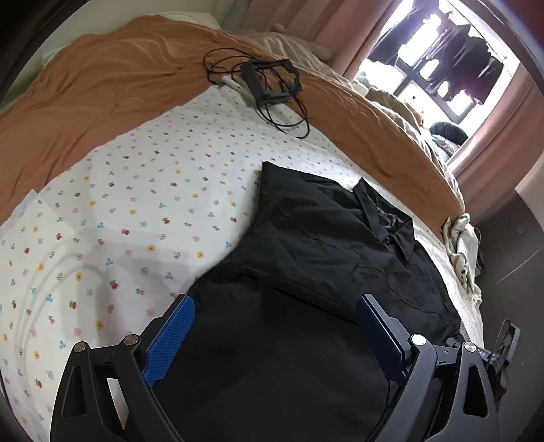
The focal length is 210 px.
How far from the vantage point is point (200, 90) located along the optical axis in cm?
36.0

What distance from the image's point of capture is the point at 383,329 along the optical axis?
0.08 metres

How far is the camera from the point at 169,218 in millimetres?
200

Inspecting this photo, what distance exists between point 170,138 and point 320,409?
1.286 ft

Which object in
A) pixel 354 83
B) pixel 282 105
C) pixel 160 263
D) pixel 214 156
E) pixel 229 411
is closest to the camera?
pixel 229 411

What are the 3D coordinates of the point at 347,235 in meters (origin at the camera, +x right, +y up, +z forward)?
(0.107, 0.002, 0.293)

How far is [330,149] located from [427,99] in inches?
82.01

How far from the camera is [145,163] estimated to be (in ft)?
0.73

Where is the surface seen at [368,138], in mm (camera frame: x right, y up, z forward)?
(272, 284, 508)

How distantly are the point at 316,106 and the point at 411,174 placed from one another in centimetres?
38.1

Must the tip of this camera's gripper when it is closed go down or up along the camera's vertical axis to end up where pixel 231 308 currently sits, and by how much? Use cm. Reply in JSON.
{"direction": "down", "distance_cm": 2.3}

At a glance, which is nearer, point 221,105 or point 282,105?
point 221,105

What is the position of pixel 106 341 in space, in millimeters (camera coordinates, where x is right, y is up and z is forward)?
(-126, -78, 106)

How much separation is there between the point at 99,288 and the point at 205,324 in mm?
96

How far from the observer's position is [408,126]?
1.835 ft

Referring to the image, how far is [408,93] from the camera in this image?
1440mm

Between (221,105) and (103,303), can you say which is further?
(221,105)

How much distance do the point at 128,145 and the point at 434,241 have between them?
79.5 centimetres

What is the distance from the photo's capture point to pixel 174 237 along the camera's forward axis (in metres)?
0.19

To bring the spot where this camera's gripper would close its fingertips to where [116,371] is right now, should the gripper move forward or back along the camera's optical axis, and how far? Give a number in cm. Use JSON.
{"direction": "back", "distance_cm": 8.5}

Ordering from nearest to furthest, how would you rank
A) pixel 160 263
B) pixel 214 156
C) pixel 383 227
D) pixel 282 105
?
pixel 160 263 → pixel 214 156 → pixel 383 227 → pixel 282 105

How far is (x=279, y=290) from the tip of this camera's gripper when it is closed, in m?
0.07

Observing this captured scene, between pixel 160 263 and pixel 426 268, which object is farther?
pixel 426 268

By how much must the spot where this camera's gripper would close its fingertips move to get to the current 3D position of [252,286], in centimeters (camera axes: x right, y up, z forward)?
(-1.8, -0.9, 5.3)

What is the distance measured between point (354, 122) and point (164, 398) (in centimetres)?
65.7

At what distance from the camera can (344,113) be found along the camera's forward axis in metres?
0.48

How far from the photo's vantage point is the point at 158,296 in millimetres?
151
